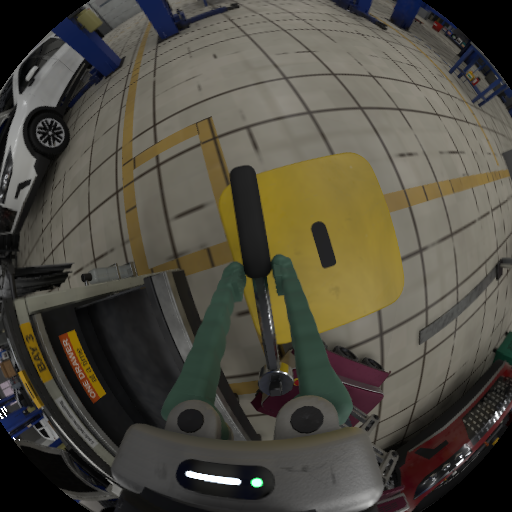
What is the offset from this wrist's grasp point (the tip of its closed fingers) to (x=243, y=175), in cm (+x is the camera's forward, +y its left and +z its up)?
(-1.5, 1.4, 8.9)

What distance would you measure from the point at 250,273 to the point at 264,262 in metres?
0.016

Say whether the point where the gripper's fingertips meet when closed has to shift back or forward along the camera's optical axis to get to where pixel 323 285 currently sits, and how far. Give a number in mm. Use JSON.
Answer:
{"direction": "forward", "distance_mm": 87}

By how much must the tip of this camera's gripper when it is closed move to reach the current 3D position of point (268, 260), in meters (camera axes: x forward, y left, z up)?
(-0.011, -0.009, 0.011)

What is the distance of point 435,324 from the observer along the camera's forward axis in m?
0.780

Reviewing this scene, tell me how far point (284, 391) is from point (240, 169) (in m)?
0.235

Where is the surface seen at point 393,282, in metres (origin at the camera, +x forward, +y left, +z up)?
(0.246, -0.230, -0.044)

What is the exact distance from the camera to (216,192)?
0.937 m

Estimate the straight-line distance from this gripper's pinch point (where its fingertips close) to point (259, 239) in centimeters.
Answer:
3.2

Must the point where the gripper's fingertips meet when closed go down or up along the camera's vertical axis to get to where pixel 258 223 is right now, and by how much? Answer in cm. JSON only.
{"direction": "up", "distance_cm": 4.3}

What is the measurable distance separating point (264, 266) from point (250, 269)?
1.3 cm

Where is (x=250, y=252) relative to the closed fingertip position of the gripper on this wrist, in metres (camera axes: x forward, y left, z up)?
(-0.013, 0.007, 0.018)

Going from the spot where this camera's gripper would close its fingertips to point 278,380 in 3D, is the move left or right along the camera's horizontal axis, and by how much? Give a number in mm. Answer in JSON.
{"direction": "right", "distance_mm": 22}

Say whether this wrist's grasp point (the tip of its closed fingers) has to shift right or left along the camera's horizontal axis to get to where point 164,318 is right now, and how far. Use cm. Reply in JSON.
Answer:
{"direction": "left", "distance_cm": 14.0}

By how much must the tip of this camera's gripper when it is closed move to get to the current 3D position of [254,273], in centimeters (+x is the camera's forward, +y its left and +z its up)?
(-1.2, 0.4, -0.1)

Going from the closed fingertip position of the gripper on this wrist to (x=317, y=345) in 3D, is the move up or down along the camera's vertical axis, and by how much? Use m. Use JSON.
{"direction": "down", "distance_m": 0.021}

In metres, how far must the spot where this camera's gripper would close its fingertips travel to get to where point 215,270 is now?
0.808

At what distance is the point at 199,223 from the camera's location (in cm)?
95.2

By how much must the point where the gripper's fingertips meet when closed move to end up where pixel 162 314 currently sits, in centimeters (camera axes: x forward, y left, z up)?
(6.8, 14.2, -7.3)

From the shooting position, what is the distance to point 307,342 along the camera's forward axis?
6.8 centimetres
